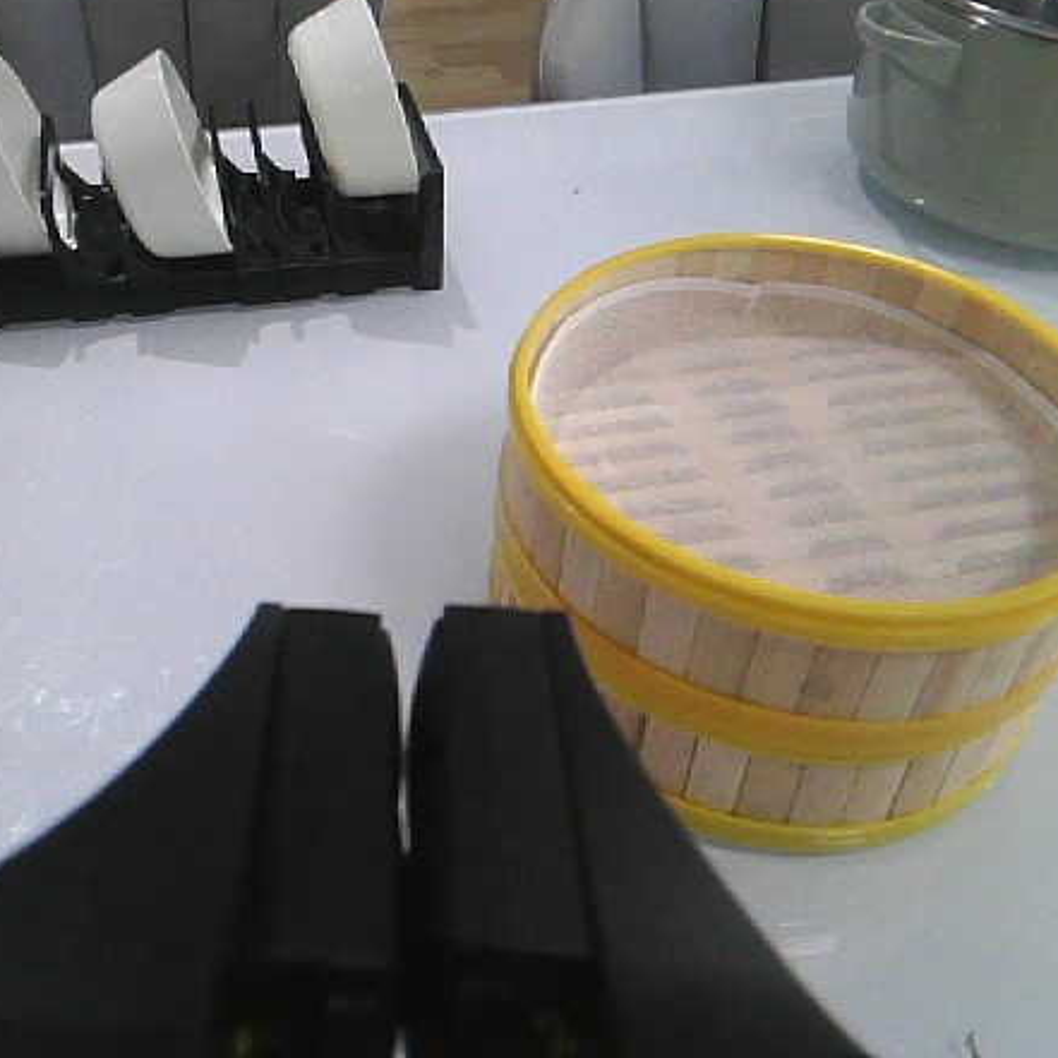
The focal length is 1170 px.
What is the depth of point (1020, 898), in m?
0.416
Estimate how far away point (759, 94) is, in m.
0.922
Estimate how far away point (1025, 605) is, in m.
0.350
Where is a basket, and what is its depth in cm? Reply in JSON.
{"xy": [824, 495], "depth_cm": 43.7}
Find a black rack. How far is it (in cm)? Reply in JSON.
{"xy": [305, 241], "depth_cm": 71.0}
